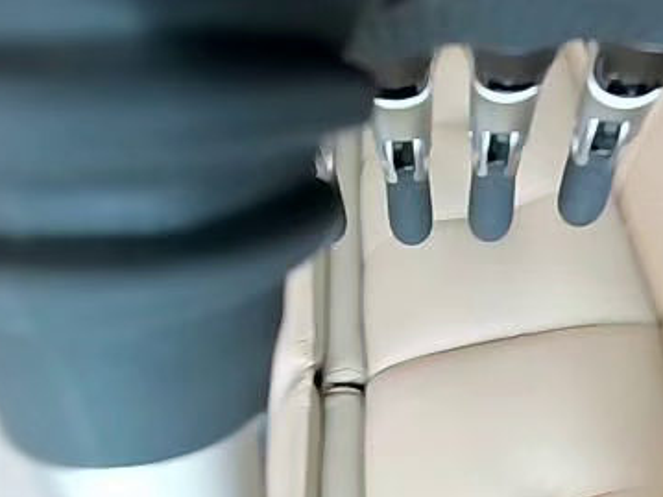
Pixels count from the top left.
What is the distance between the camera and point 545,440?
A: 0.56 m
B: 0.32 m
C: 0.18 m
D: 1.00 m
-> A
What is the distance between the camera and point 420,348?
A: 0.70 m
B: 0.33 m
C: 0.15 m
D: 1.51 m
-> A
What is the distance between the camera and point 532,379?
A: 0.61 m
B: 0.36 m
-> A
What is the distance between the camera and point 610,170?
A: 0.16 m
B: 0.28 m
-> A
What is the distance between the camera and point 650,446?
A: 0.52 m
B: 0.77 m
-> A
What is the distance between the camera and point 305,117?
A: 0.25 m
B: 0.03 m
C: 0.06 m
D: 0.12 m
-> C
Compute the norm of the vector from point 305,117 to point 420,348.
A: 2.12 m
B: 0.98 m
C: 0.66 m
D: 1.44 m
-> C
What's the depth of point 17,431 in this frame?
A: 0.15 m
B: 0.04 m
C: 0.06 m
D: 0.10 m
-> C
